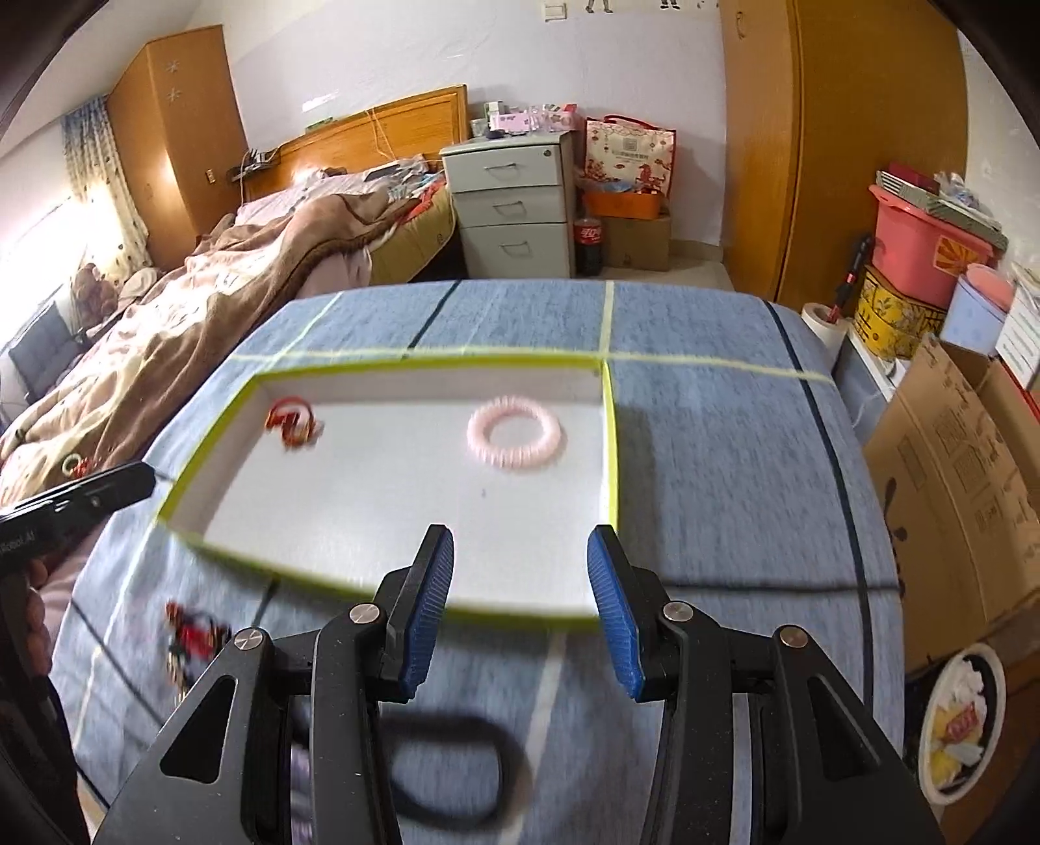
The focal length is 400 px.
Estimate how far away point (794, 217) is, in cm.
65.4
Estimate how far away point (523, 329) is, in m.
0.31
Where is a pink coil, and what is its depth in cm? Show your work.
Position in the image: (536, 453)
Endpoints: (467, 432), (560, 432)
Span in pixels = 560 - 467 = 93 px
Actual span ≈ 5.4 cm
Depth = focal length · actual span / span in pixels = 400 · 5.4 / 93 = 23.2 cm
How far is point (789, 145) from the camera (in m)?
0.55
